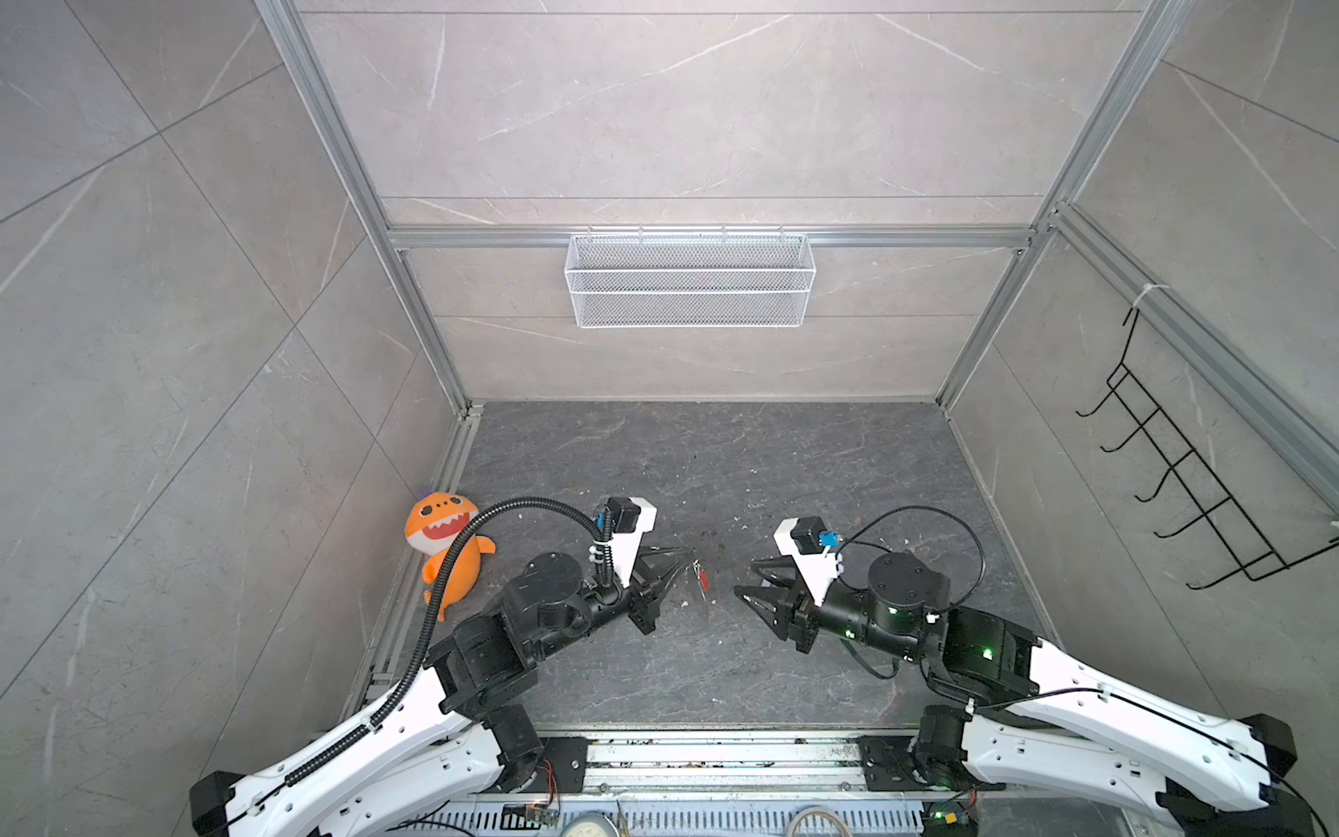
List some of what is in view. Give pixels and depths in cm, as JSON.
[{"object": "black wire hook rack", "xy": [1167, 444], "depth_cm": 72.2}]
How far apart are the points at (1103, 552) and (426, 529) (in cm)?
114.5
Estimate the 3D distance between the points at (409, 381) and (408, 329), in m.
0.116
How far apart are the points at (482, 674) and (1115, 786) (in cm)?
63.8
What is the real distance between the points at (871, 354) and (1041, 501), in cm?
45.0
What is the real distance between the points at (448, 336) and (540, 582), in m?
0.855
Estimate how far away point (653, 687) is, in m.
0.822
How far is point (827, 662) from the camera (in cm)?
85.0
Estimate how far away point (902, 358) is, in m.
1.174
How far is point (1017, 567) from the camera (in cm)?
100.9
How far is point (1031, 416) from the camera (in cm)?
98.1
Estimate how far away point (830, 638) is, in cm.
87.4
